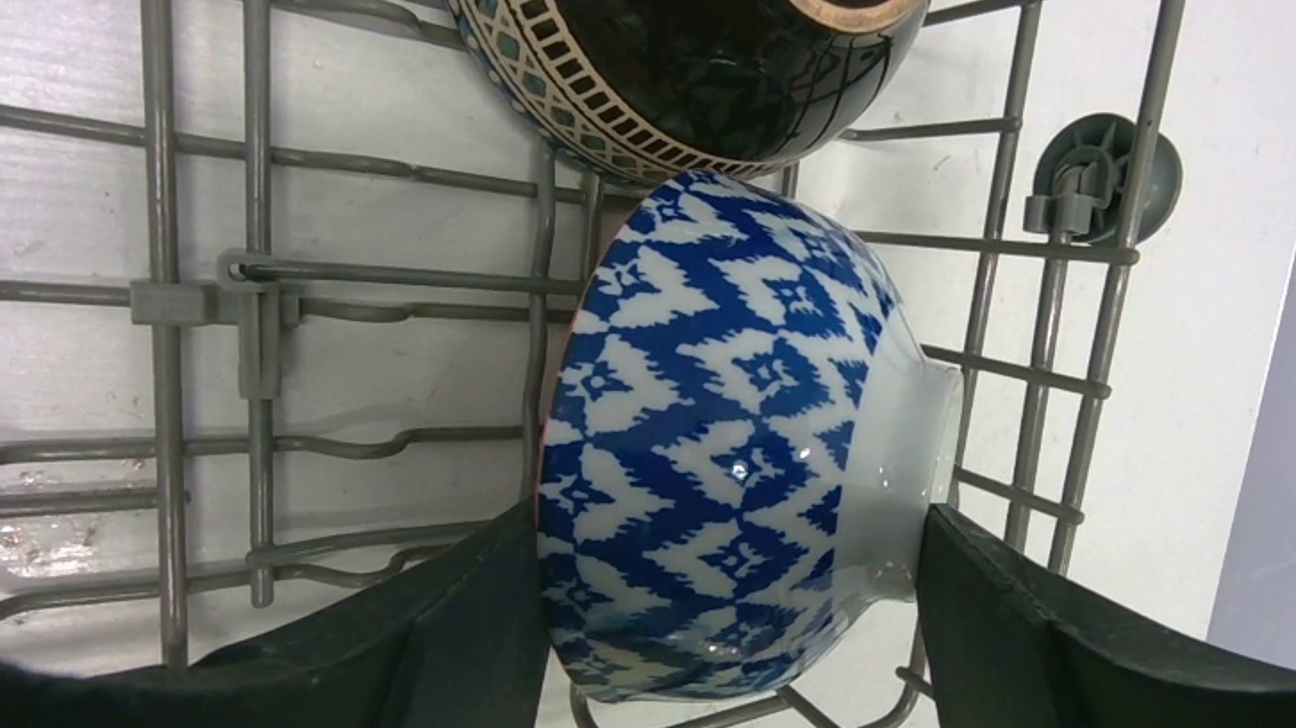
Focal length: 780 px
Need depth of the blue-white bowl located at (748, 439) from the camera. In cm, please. 11.1 cm
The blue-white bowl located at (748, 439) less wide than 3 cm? no
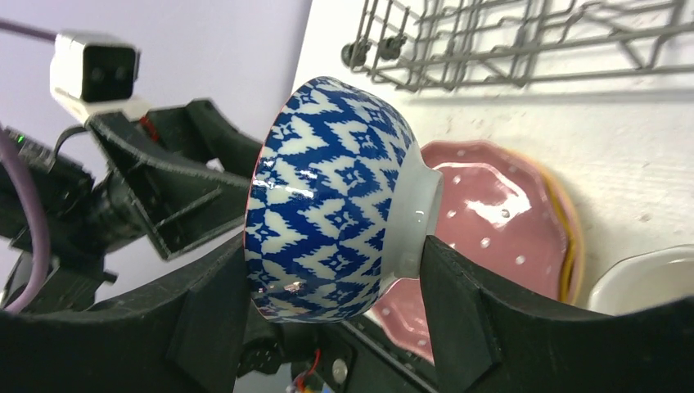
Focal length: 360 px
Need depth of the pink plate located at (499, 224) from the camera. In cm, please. 29.7 cm
